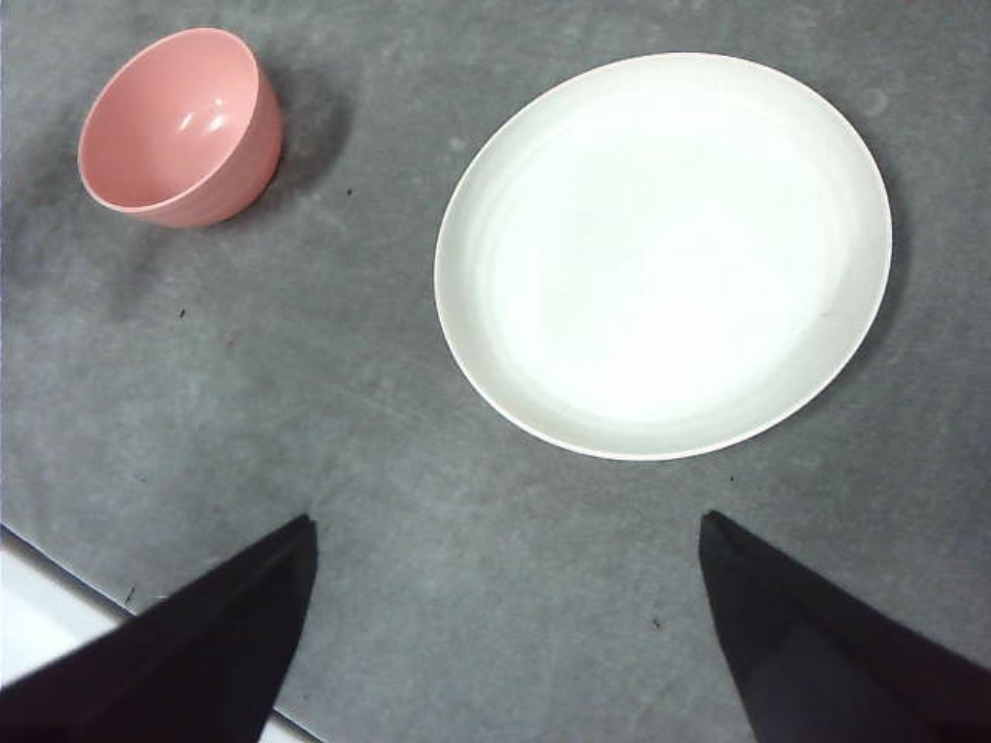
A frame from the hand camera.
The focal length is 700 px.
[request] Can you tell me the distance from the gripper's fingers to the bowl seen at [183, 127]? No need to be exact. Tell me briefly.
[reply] Distance from the claw tips to the bowl seen at [183, 127] is estimated at 420 mm.
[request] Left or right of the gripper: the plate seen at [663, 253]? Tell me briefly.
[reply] To grasp the plate seen at [663, 253], the jaws have to slide right.
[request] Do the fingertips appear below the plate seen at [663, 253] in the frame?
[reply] Yes.
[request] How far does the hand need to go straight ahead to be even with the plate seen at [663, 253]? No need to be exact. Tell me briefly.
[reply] The approach depth from the fingertips to the plate seen at [663, 253] is about 230 mm.
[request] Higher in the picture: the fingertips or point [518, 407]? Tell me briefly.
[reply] Point [518, 407] is higher in the picture.
